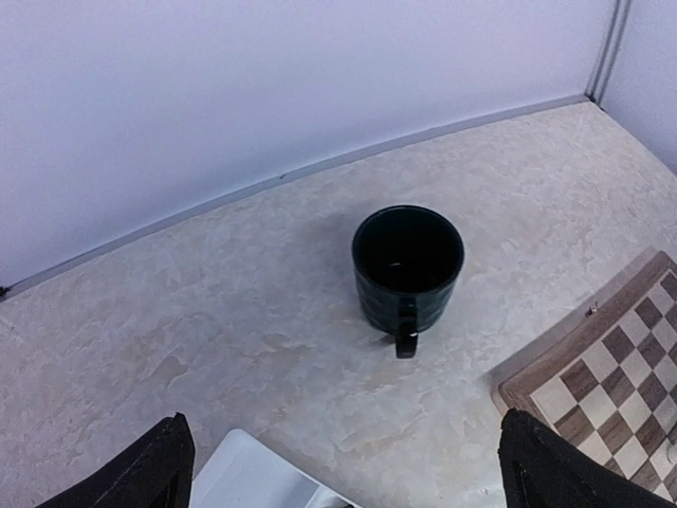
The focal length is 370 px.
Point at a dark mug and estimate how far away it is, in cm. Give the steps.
Pixel: (407, 249)
Edge pixels: (377, 329), (424, 208)
Size in the image = sqrt((424 - 377)^2 + (329 - 208)^2) = 130 px
Real size: about 11.3 cm
Depth = focal length * real size / size in the image = 370 * 11.3 / 130 = 32.2 cm
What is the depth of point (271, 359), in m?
0.33
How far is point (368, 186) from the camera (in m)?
0.45
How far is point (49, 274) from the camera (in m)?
0.42
